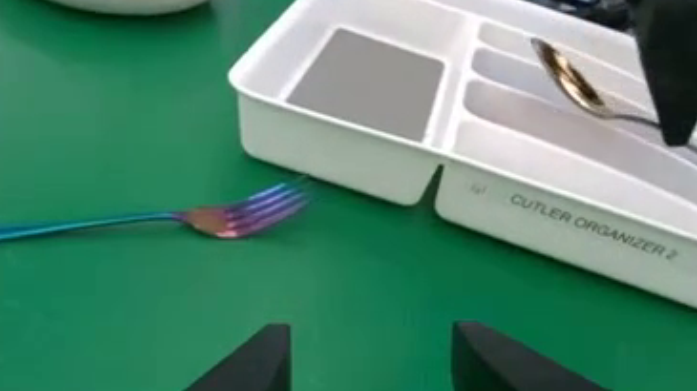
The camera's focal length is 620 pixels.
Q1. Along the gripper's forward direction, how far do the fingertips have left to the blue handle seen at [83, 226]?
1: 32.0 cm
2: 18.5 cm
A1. 2

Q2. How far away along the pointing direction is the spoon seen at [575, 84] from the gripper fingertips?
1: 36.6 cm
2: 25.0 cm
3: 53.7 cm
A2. 1

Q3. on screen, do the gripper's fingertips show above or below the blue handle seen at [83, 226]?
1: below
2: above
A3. 1

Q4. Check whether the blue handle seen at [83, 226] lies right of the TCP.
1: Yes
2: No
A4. 2

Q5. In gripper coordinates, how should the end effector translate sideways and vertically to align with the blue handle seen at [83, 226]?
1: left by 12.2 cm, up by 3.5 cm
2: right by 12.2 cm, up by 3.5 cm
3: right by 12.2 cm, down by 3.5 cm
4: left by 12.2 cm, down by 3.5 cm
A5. 4

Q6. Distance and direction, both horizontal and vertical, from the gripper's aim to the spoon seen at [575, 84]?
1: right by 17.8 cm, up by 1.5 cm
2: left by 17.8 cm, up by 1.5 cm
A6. 1

